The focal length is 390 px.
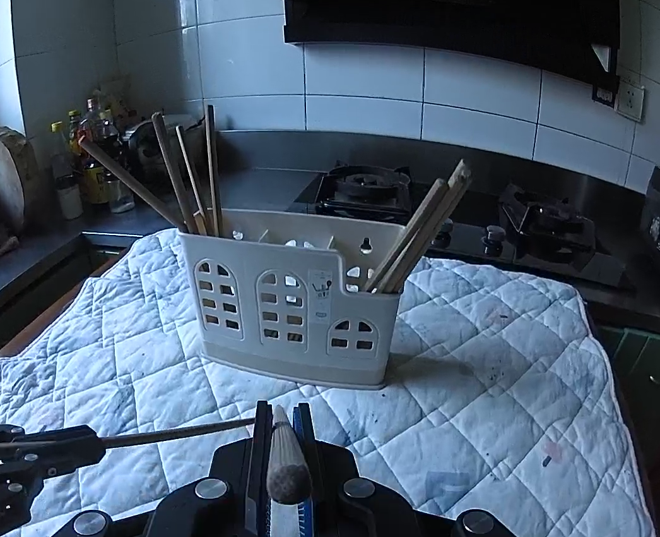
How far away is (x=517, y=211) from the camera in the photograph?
0.79 meters

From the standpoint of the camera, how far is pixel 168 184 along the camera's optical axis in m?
1.00

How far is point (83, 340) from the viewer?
0.39 metres

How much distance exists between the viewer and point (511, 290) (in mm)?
516

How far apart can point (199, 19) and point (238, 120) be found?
0.36 metres

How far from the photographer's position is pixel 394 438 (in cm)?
30.5

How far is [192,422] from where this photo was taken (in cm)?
30.6

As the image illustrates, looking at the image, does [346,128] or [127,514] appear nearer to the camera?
[127,514]

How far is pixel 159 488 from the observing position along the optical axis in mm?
241

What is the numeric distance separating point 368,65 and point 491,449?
0.96 meters

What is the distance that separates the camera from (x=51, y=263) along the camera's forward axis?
0.66 meters

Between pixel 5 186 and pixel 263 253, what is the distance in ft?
2.63

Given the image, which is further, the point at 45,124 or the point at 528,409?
the point at 45,124

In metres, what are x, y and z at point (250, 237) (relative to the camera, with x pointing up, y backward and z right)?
(0.030, -0.362, -0.074)

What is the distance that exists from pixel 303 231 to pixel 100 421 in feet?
0.85

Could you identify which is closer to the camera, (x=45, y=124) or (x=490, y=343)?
(x=490, y=343)

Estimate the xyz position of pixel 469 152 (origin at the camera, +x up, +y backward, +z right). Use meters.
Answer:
(0.318, -0.978, 0.381)

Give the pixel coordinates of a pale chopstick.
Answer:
(283, 450)
